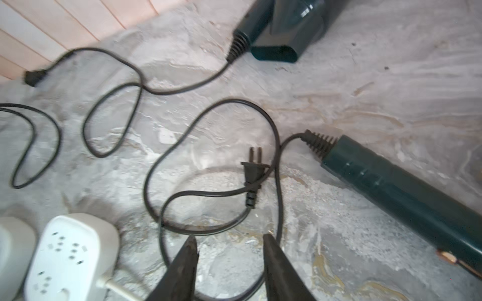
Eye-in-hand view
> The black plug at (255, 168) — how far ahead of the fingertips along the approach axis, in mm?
Roughly 86 mm ahead of the tips.
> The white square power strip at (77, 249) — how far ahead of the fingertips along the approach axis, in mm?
Roughly 60 mm ahead of the tips.
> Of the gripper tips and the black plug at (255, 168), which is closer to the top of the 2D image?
The black plug at (255, 168) is nearer the top of the 2D image than the gripper tips.
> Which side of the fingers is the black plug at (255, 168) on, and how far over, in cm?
Approximately 2.3 cm right.
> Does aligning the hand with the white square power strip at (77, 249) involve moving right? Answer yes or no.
No
